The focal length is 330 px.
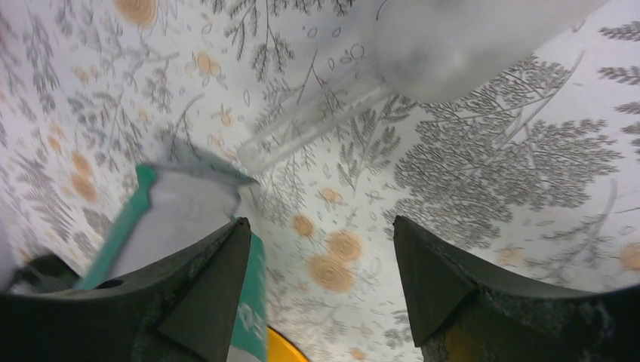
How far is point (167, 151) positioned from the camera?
295 millimetres

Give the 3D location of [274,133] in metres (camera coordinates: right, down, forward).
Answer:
(-0.036, -0.037, 0.240)

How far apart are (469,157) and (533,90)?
0.048m

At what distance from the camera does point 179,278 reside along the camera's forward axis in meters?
0.081

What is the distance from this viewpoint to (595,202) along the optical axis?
18.2 centimetres

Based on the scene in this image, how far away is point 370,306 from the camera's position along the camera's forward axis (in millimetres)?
300

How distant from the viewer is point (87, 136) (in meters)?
0.329

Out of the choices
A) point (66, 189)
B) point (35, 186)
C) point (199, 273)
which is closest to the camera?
point (199, 273)

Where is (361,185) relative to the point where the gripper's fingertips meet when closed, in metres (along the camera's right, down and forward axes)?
(0.029, -0.018, 0.086)

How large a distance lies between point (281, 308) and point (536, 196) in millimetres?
274

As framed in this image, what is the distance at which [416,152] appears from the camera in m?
0.207

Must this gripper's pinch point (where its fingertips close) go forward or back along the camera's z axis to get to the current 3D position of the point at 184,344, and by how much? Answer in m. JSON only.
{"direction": "back", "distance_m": 0.068}

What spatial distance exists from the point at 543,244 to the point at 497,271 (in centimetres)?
15.5

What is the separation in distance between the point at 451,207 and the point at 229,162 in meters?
0.177

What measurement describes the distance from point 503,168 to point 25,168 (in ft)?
1.772

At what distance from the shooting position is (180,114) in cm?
26.6

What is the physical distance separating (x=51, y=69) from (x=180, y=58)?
0.158m

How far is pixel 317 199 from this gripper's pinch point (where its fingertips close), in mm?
108

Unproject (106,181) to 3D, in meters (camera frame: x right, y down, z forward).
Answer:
(-0.242, -0.004, 0.361)

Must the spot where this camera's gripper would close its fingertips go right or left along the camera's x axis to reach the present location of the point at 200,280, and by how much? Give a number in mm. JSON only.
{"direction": "left", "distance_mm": 34}

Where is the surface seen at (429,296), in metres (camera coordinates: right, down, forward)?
(0.033, 0.034, 0.100)

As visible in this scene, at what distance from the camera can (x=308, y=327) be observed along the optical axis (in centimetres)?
36.0

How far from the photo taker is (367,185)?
233 millimetres

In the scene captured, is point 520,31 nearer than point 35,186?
Yes

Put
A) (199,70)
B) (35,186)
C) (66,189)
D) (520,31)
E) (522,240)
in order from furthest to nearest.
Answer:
(35,186) → (66,189) → (199,70) → (522,240) → (520,31)

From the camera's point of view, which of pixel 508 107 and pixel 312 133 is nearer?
pixel 508 107

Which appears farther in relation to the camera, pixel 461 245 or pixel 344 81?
pixel 461 245
